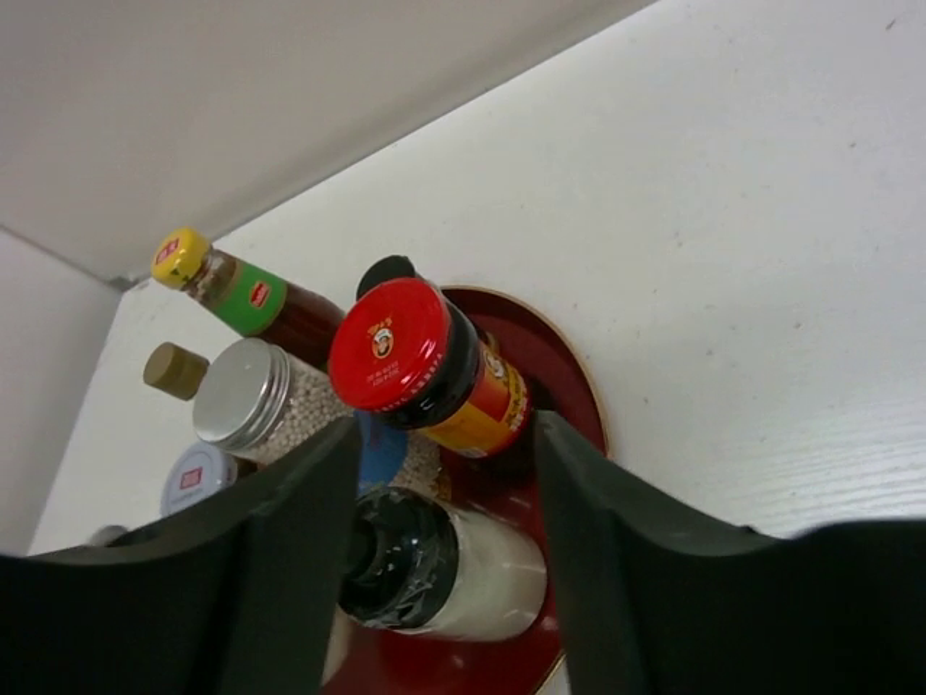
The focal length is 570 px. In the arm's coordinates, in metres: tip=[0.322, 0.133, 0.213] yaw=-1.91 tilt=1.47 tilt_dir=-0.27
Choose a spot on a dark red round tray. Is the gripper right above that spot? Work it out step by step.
Dark red round tray: pixel (567, 381)
Where the gripper would land: (668, 564)
Offset right in the image ≈ -0.036 m
Offset up in the image ≈ 0.112 m
Image right, in the arm's axes = (cos(yaw), sin(yaw)) = (cos(-1.91), sin(-1.91)) = (-0.333, -0.943)
Image up, in the arm's axes = (-sin(yaw), cos(yaw)) = (0.943, -0.333)
Move = offset right × image right + offset up × image up = -0.036 × (-0.333, -0.943) + 0.112 × (0.943, -0.333) = (0.118, -0.003) m
Goal = tip + move = (0.322, 0.133) + (0.118, -0.003) = (0.440, 0.130) m
Length of the move = √(0.118² + (-0.003)²) = 0.118 m
Lined up (within 0.02 m)? 0.118 ≥ 0.02, so no
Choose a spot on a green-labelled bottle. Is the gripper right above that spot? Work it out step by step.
Green-labelled bottle: pixel (248, 291)
Where the gripper would land: (668, 564)
Offset right in the image ≈ -0.158 m
Offset up in the image ≈ 0.137 m
Image right, in the arm's axes = (cos(yaw), sin(yaw)) = (cos(-1.91), sin(-1.91)) = (-0.333, -0.943)
Image up, in the arm's axes = (-sin(yaw), cos(yaw)) = (0.943, -0.333)
Move = offset right × image right + offset up × image up = -0.158 × (-0.333, -0.943) + 0.137 × (0.943, -0.333) = (0.182, 0.103) m
Goal = tip + move = (0.322, 0.133) + (0.182, 0.103) = (0.504, 0.236) m
Length of the move = √(0.182² + 0.103²) = 0.209 m
Lined up (within 0.02 m)? 0.209 ≥ 0.02, so no
